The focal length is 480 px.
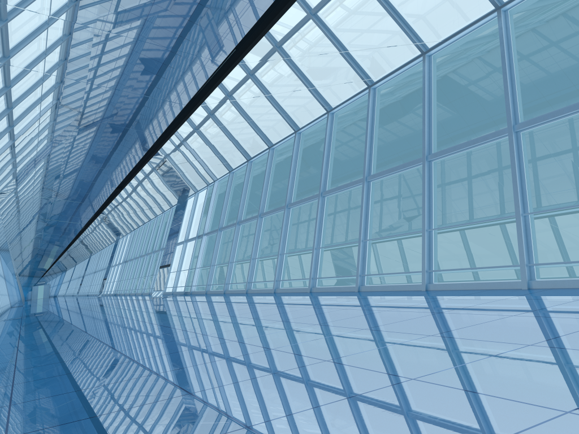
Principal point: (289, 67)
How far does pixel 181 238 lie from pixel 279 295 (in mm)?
10055

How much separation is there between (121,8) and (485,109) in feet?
174

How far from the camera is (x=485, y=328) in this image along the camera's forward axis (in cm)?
395

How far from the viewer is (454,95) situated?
52.9m

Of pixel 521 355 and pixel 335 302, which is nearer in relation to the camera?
pixel 521 355

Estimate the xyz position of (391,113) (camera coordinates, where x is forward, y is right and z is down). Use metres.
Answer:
(48.81, 10.41, 4.69)

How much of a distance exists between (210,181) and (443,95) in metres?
37.5

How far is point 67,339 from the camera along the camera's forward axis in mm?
7342

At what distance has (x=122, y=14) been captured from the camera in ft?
20.1

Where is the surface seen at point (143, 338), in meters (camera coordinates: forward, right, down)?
(6.31, -1.93, 3.57)

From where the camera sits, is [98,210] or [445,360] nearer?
[445,360]

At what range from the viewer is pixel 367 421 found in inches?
83.6

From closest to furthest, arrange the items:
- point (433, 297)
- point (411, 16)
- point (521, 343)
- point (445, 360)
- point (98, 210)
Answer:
point (445, 360) → point (521, 343) → point (433, 297) → point (411, 16) → point (98, 210)

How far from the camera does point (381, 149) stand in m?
45.8

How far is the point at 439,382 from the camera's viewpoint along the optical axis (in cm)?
258

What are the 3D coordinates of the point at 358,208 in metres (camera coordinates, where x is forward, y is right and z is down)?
(40.53, 5.86, 11.94)

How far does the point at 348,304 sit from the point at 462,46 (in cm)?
5248

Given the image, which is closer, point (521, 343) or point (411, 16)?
point (521, 343)

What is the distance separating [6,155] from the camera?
1262 centimetres

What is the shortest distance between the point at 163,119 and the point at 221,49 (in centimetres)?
337

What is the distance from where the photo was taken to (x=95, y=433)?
2.45m

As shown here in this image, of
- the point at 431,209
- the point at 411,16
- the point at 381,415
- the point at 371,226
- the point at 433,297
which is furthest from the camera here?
the point at 371,226

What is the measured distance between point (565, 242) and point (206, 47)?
54.6 m
